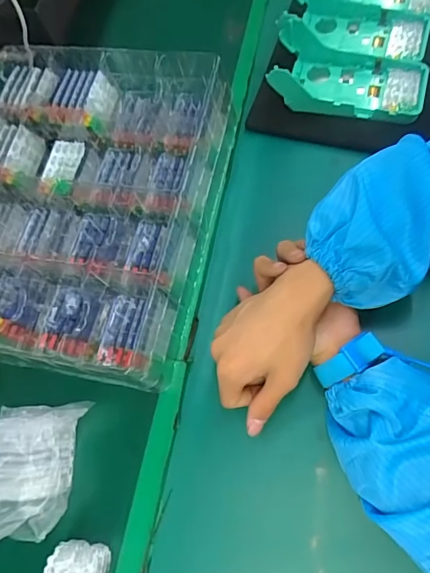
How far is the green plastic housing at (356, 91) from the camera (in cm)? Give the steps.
Endpoints: (266, 81), (427, 86)
True size ≈ 18.4 cm
Size in pixels = √((427 − 266)² + (86 − 81)²) = 161 px
Focal length ≈ 440 px
Depth = focal length × true size / size in pixels = 440 × 18.4 / 161 = 50.3 cm
